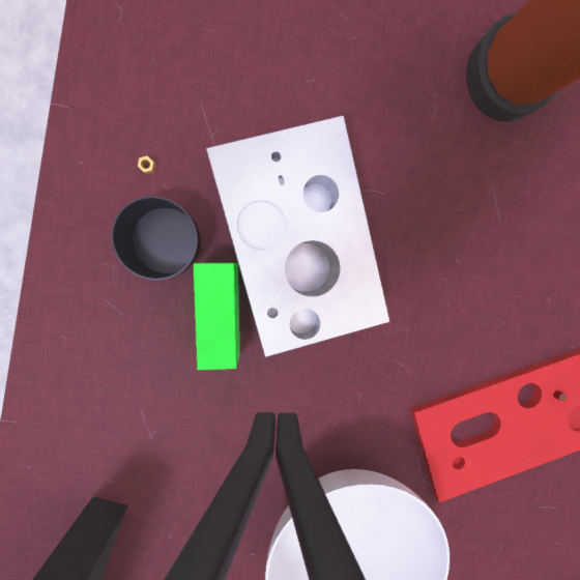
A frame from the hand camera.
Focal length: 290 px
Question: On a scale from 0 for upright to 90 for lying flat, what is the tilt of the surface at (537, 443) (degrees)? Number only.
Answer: 90

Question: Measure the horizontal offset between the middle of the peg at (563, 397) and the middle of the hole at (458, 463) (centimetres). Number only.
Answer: 13.4

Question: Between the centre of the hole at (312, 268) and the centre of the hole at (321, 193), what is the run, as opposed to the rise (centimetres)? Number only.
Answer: 6.3

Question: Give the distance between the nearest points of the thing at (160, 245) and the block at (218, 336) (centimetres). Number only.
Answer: 0.3

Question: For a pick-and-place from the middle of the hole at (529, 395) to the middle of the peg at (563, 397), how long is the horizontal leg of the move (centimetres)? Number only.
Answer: 3.3

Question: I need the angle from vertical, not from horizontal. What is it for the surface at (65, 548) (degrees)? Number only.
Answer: 0

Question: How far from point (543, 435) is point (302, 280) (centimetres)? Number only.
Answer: 32.5

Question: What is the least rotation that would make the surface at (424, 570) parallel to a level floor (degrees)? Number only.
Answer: 68

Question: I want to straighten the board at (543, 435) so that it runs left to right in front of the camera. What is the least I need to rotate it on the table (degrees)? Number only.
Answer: 17

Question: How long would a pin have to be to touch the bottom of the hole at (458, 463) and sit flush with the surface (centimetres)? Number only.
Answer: 0.7

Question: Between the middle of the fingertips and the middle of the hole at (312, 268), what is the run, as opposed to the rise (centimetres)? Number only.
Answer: 7.4

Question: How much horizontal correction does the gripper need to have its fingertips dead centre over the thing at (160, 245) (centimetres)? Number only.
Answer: 13.3

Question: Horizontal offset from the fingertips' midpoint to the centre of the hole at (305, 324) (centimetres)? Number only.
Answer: 3.4

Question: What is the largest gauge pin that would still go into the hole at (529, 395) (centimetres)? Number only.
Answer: 2.9

